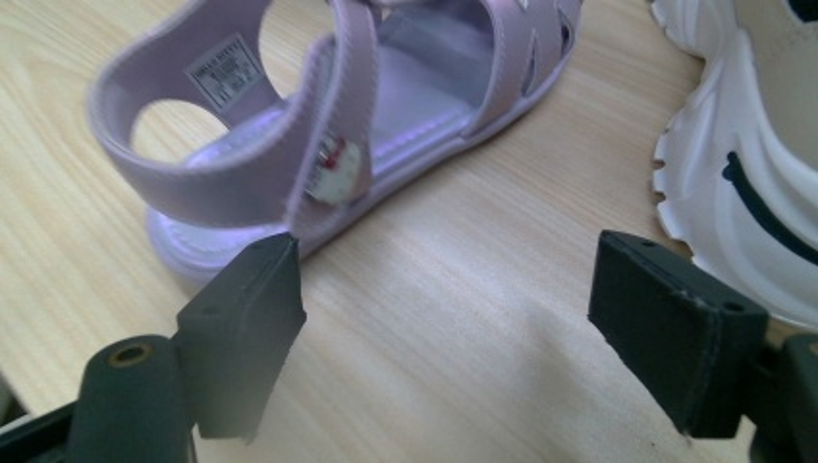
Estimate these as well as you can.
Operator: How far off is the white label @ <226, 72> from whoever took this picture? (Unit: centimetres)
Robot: around 13.0 cm
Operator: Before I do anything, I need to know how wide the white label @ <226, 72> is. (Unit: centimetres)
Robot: around 1.9 cm
